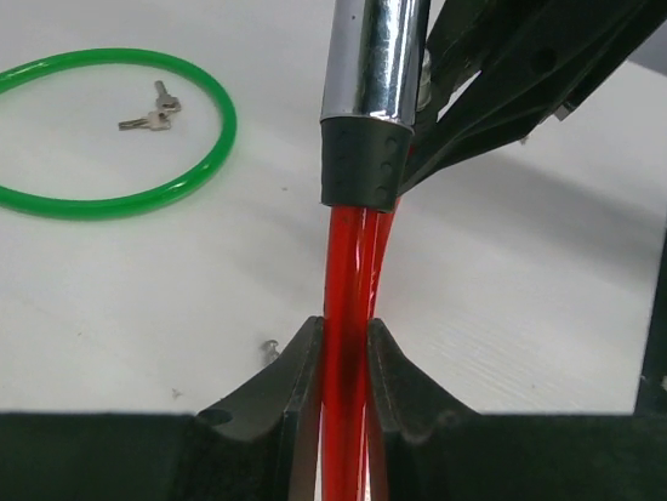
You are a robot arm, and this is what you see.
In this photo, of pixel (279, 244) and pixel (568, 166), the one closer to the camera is pixel (279, 244).
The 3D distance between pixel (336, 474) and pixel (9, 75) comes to 43.3 cm.
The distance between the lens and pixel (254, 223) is 35.6 cm.
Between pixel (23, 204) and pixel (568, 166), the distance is 44.0 cm.
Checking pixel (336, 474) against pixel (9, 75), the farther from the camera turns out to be pixel (9, 75).
